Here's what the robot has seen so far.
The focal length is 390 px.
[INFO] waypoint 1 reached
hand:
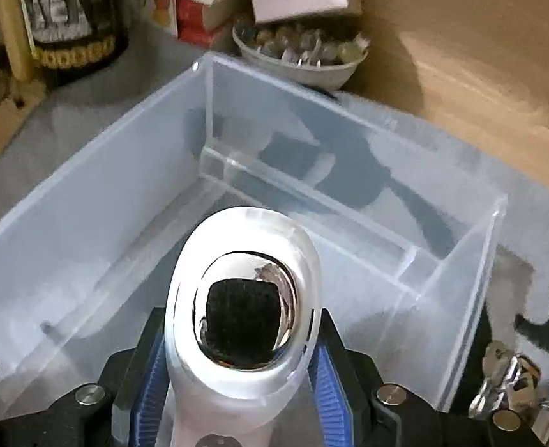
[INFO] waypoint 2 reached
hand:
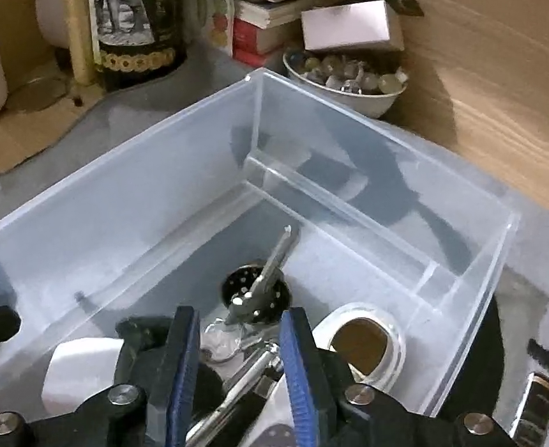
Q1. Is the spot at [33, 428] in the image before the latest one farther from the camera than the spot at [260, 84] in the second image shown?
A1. nope

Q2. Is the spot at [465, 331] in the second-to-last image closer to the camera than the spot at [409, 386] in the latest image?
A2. yep

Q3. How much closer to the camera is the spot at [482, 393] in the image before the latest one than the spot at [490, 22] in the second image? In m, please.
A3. 0.097

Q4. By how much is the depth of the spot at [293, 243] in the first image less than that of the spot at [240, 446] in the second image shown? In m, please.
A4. 0.031

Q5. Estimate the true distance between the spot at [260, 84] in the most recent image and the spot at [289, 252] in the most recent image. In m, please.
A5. 0.099

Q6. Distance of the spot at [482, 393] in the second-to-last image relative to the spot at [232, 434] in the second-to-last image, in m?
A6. 0.147

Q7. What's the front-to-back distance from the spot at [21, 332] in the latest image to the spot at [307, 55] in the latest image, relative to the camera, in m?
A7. 0.146

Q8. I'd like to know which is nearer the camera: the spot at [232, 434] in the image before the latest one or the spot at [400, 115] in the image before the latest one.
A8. spot at [232, 434] in the image before the latest one

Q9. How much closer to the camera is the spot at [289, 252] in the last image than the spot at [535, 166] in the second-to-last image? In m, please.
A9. 0.093

